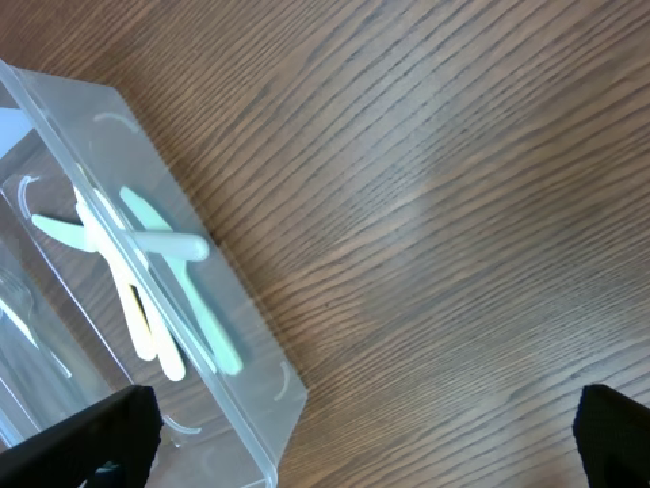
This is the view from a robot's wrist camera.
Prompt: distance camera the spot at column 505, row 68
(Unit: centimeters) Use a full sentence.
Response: In this image, the depth of the spot at column 505, row 68 is roughly 26.2 cm.

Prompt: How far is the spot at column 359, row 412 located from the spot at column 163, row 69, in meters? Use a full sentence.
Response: A string stretched from the spot at column 359, row 412 to the spot at column 163, row 69 would measure 0.308 m.

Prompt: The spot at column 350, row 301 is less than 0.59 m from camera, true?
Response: yes

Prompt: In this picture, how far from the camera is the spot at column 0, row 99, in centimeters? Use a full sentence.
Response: Along the camera's viewing axis, the spot at column 0, row 99 is 30.1 cm out.

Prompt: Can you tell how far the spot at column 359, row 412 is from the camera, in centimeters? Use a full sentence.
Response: From where the picture was taken, the spot at column 359, row 412 is about 36.2 cm away.

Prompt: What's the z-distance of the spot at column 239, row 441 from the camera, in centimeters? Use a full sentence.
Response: From the lens, the spot at column 239, row 441 is about 39.7 cm away.

